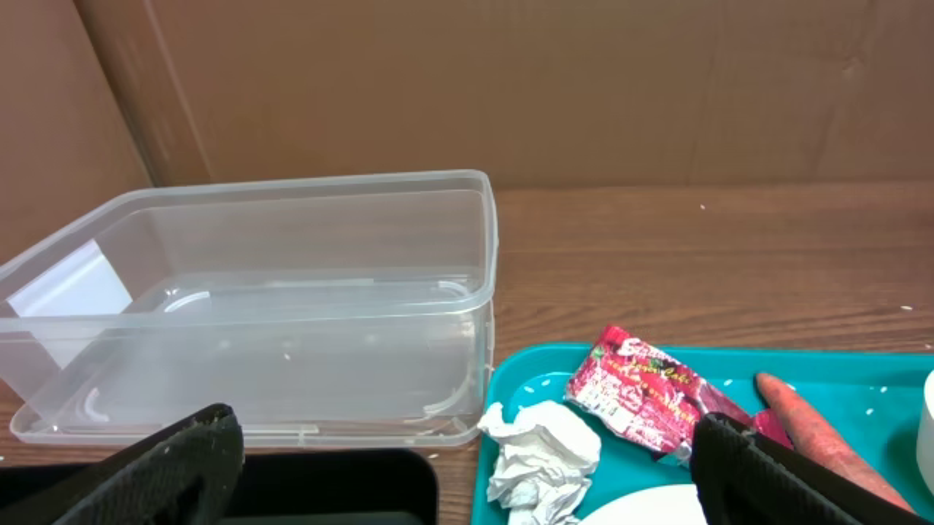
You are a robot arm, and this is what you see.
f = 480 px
Query: Pick the one farther from the gripper's fingertips: the tray seen at (861,387) or the orange carrot?
Result: the tray
Query: Along the image's horizontal axis, which side of the crinkled red snack wrapper do the jaws fall on?
Result: left
Query: In image coordinates, is the orange carrot located right or left of the white tissue?
Result: right
Query: Would a 20 cm advance along the gripper axis leave the fingertips short of the level of the white tissue?
Result: no
